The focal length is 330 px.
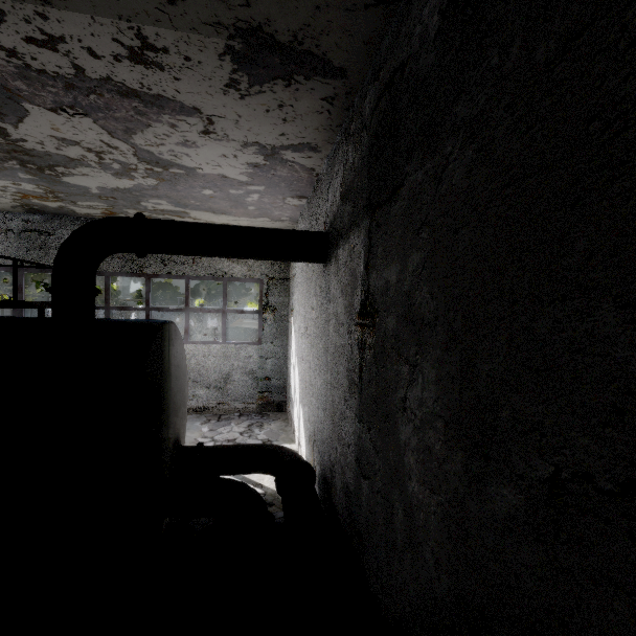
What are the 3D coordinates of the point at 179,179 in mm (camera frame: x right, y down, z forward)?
(-3184, -3182, 7810)

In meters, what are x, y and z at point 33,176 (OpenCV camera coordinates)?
(-6.60, -3.29, 7.94)

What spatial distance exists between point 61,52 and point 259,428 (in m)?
9.88

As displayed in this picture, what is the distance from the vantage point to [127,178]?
7.86 m

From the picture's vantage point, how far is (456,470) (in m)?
2.11

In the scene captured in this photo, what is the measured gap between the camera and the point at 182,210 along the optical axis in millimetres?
10367

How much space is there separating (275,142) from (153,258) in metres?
7.98

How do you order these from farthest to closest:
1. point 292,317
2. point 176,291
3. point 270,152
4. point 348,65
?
point 176,291
point 292,317
point 270,152
point 348,65

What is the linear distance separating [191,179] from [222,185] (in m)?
0.68

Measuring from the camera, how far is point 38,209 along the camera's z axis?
10.8 meters

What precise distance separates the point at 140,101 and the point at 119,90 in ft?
0.95

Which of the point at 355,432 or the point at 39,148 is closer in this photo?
the point at 355,432

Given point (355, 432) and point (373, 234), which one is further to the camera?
point (355, 432)

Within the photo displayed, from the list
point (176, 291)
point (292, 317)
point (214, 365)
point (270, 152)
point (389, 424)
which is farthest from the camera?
point (176, 291)

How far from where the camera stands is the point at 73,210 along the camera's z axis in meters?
10.8

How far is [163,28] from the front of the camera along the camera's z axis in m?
3.59

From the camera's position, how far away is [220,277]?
12463mm

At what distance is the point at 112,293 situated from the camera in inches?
1786

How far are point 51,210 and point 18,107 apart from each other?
23.0 ft

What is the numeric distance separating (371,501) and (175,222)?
509 centimetres

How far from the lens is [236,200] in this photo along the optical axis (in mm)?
9176

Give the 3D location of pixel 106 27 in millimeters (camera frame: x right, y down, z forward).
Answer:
(-2231, -3059, 3608)

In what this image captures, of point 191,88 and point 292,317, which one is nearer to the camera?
point 191,88
